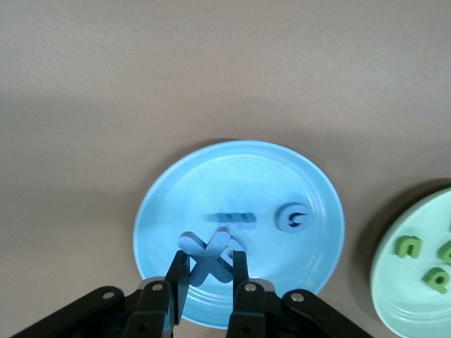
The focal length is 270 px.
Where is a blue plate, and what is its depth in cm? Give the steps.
Position in the image: (256, 177)
Edge pixels: (142, 202), (344, 228)
Span in the image = sqrt((344 - 142)**2 + (228 - 202)**2) = 204 px
True span ~ 18.7 cm
Depth = focal length * true span / span in the image = 270 * 18.7 / 204 = 24.8 cm
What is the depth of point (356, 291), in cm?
31.6
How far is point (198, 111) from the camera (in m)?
0.242
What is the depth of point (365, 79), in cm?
24.8
